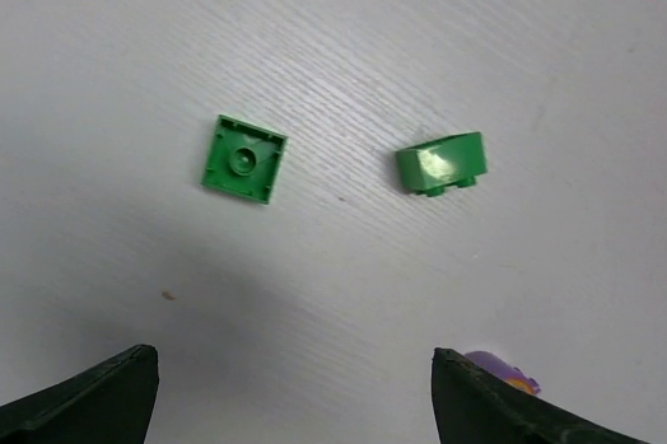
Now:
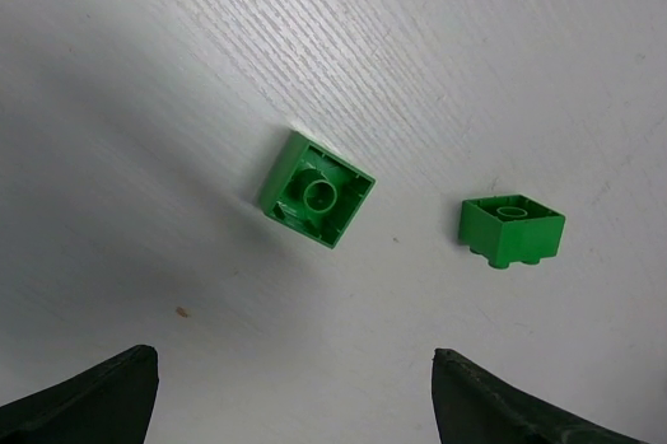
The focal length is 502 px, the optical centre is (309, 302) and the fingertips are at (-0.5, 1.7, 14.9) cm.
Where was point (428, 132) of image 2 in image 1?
[340, 98]
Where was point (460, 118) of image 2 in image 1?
[365, 80]
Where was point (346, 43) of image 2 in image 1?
[245, 42]
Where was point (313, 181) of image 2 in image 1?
[234, 150]
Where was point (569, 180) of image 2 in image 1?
[499, 112]
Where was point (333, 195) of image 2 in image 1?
[254, 158]
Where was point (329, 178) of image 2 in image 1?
[247, 144]
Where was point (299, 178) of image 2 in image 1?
[222, 151]
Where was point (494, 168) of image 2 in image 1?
[414, 116]
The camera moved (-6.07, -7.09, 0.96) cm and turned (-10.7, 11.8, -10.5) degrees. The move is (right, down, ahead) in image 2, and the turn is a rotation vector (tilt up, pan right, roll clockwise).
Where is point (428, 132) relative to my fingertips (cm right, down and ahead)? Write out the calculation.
Match in image 1: (340, 98)
Lens distortion: small
With the camera's turn undone = (340, 98) rotated by (10.7, -11.8, 10.5) degrees = (284, -21)
Shift in y = -21 − 132 = -153 px
Pixels from centre = -21 − 302 = -323 px
Depth = (focal length × move down − pixels from centre × move ahead) / shift = (502 × (-7.09) − (-323) × 0.96) / (-153) = (-3559.18 − (-310.08)) / (-153) = -3249.1 / (-153) = 21.2 cm
Right of the camera = (x − centre x) × depth / focal length = (428 − 309) × 21.2 / 502 = 5.0 cm
Down from the camera = (y − centre y) × depth / focal length = (132 − 302) × 21.2 / 502 = -7.2 cm
From the fingertips = (right, down, depth) − fingertips = (5.0, -7.2, 21.2) − (-0.5, 1.7, 14.9) = (5.5, -8.9, 6.3) cm
If I closed now, would that point be between the fingertips? no
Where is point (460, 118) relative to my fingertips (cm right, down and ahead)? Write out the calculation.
Match in image 1: (365, 80)
Lens distortion: small
With the camera's turn undone = (365, 80) rotated by (10.7, -11.8, 10.5) degrees = (315, -34)
Shift in y = -34 − 118 = -152 px
Pixels from centre = -34 − 302 = -336 px
Depth = (focal length × move down − pixels from centre × move ahead) / shift = (502 × (-7.09) − (-336) × 0.96) / (-152) = (-3559.18 − (-322.56)) / (-152) = -3236.62 / (-152) = 21.3 cm
Right of the camera = (x − centre x) × depth / focal length = (460 − 309) × 21.3 / 502 = 6.4 cm
Down from the camera = (y − centre y) × depth / focal length = (118 − 302) × 21.3 / 502 = -7.8 cm
From the fingertips = (right, down, depth) − fingertips = (6.4, -7.8, 21.3) − (-0.5, 1.7, 14.9) = (6.9, -9.5, 6.4) cm
If I closed now, would that point be between the fingertips? no
